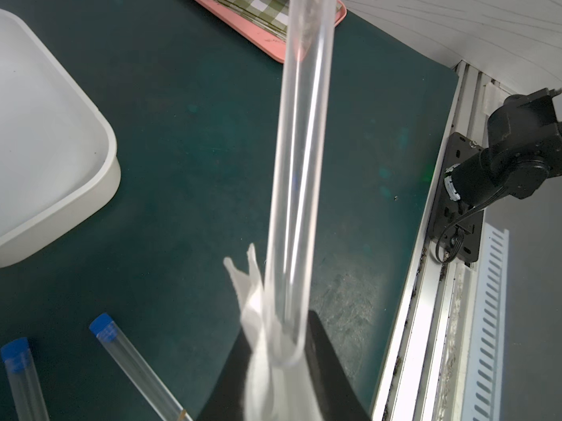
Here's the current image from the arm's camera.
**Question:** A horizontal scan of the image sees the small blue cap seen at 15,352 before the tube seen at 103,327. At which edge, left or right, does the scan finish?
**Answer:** right

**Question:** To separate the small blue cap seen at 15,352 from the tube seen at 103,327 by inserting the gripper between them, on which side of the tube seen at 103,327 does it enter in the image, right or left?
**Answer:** left

